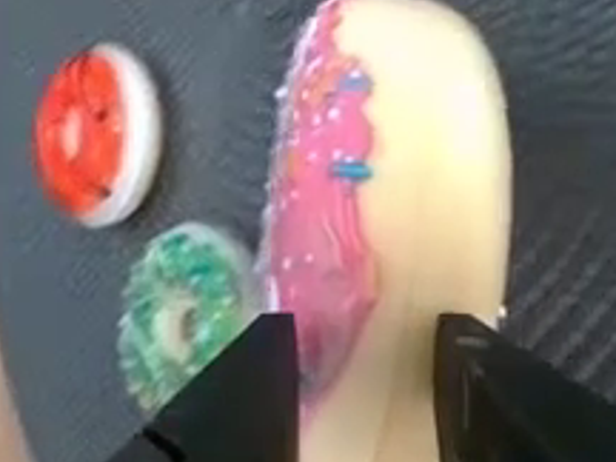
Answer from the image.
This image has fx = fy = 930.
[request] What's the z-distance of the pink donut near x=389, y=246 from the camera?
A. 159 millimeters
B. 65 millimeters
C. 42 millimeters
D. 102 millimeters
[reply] D
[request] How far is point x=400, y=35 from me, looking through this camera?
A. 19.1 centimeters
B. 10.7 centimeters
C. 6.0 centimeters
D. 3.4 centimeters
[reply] B
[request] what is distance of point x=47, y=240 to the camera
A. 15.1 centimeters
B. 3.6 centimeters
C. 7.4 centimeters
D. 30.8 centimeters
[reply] D
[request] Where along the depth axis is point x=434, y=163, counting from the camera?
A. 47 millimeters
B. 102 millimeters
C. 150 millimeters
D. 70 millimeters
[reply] B
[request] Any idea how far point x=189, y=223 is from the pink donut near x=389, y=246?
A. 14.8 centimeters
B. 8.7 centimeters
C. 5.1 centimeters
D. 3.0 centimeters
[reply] A
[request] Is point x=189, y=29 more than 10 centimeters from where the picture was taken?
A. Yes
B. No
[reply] A
